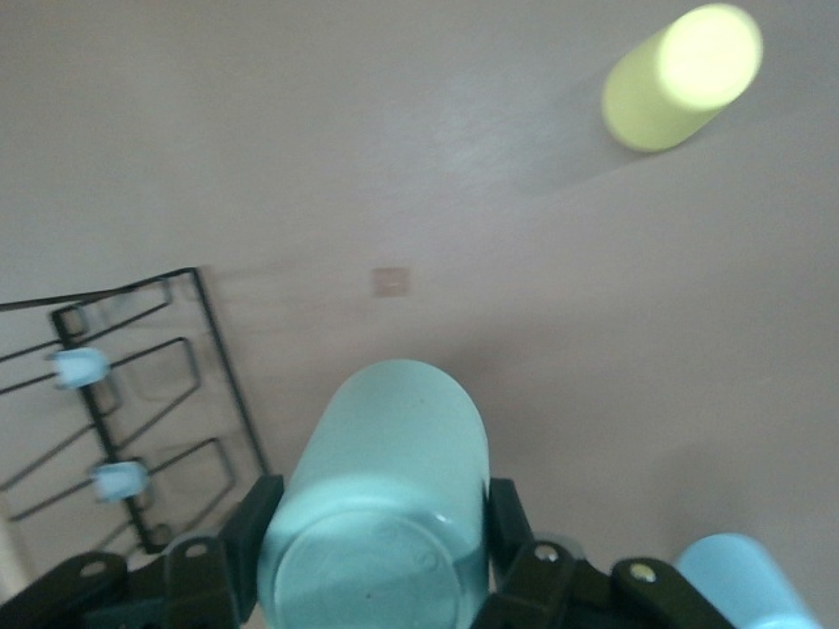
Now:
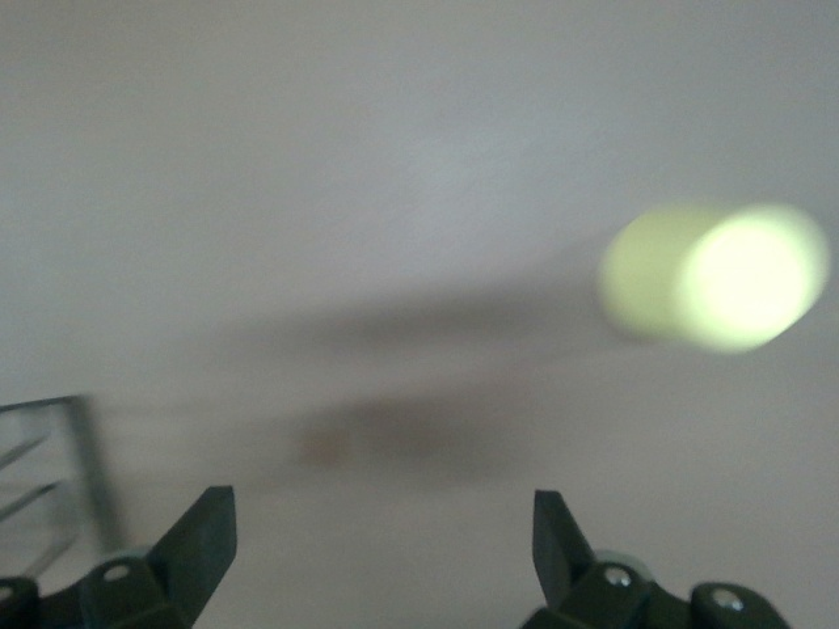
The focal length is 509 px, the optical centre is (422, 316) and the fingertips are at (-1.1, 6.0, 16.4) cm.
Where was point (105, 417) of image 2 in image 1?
[216, 282]
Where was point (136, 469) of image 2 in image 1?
[245, 323]
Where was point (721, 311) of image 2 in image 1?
[692, 82]
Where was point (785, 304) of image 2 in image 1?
[740, 69]
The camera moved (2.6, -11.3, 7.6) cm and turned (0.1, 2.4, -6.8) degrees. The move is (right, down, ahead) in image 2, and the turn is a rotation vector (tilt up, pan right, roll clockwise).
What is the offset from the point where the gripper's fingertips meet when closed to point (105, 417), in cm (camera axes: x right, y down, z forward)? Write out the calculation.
Match in image 1: (216, 282)
Lens distortion: small
Without the rotation = (216, 282) rotated by (-0.1, -2.4, 6.8) degrees = (196, 256)
Shift in y = 256 − 417 = -161 px
Pixels from centre = 256 − 316 = -60 px
Depth = (focal length × move down − pixels from centre × move ahead) / shift = (509 × (-11.3) − (-60) × 7.6) / (-161) = (-5751.7 − (-456)) / (-161) = -5295.7 / (-161) = 32.9 cm
Right of the camera ≈ -20.8 cm
Down from the camera ≈ 6.6 cm
Offset = (right, down, depth) − fingertips = (-20.8, 6.6, 32.9) − (-1.1, 6.0, 16.4) = (-19.7, 0.6, 16.5) cm
Between the fingers? no
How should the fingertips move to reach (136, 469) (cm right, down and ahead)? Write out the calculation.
Match in image 1: (245, 323)
Lens distortion: small
Without the rotation = (245, 323) rotated by (-0.1, -2.4, 6.8) degrees = (221, 301)
Shift in y = 301 − 469 = -168 px
Pixels from centre = 301 − 316 = -15 px
Depth = (focal length × move down − pixels from centre × move ahead) / shift = (509 × (-11.3) − (-15) × 7.6) / (-168) = (-5751.7 − (-114)) / (-168) = -5637.7 / (-168) = 33.6 cm
Right of the camera ≈ -19.1 cm
Down from the camera ≈ 10.2 cm
Offset = (right, down, depth) − fingertips = (-19.1, 10.2, 33.6) − (-1.1, 6.0, 16.4) = (-18.0, 4.2, 17.2) cm
Between the fingers? no
